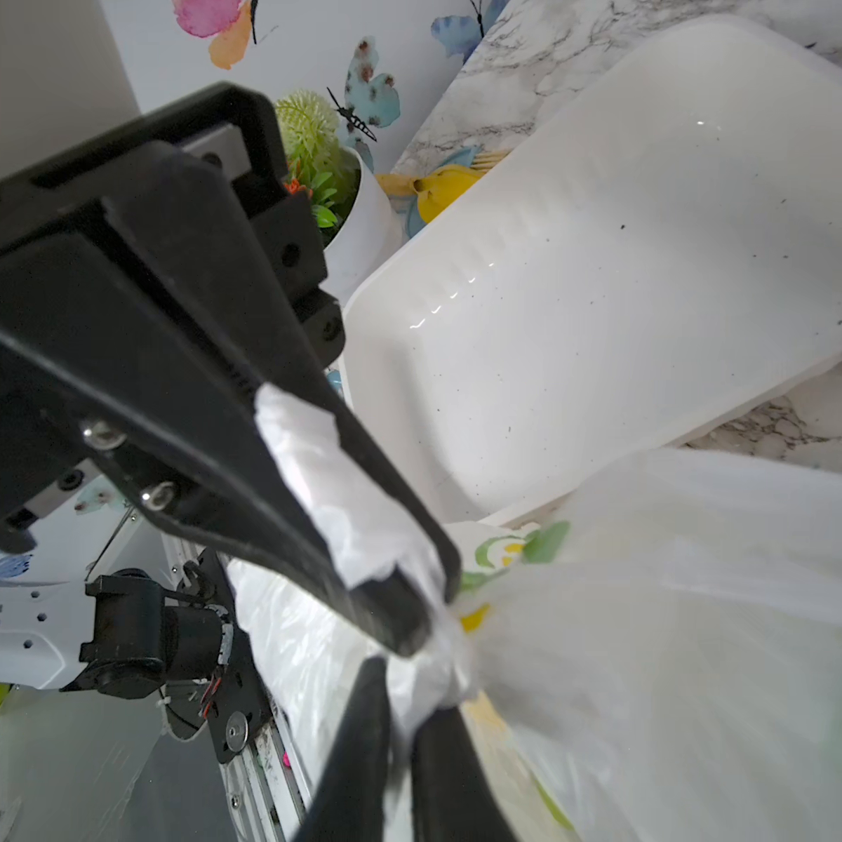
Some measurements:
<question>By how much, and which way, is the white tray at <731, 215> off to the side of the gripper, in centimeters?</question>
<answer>Right by 23.5 cm.</answer>
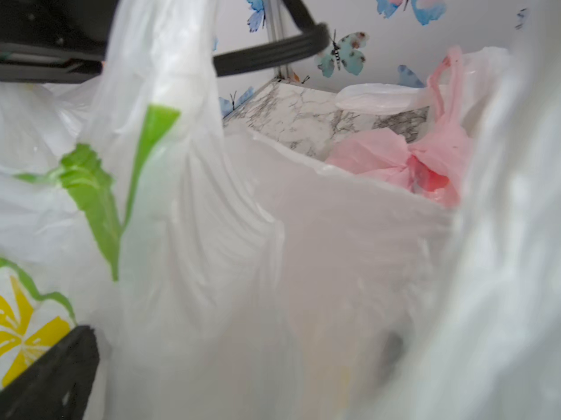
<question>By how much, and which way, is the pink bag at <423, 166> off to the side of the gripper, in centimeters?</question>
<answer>Right by 16.0 cm.</answer>
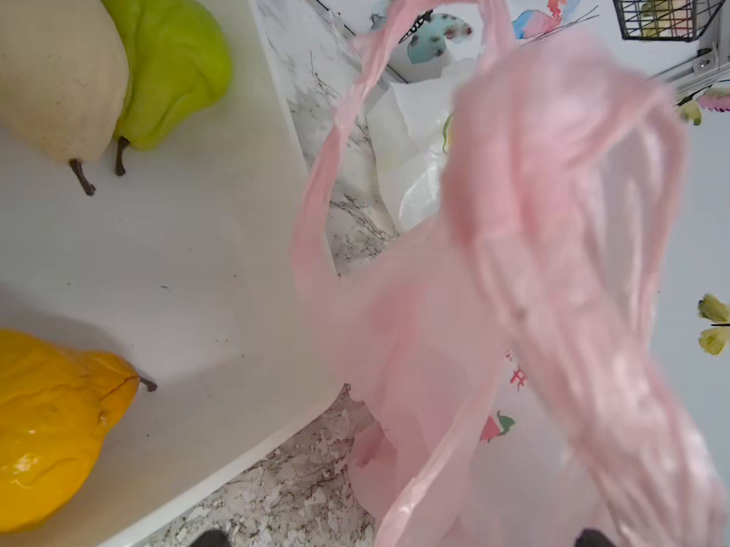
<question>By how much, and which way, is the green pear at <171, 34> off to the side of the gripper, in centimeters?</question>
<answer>Left by 12.4 cm.</answer>
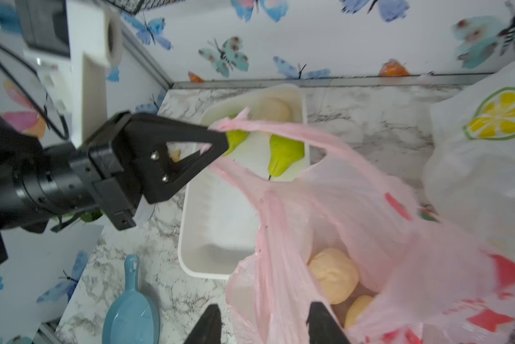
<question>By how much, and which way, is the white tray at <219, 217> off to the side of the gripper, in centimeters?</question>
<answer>Left by 8.8 cm.</answer>
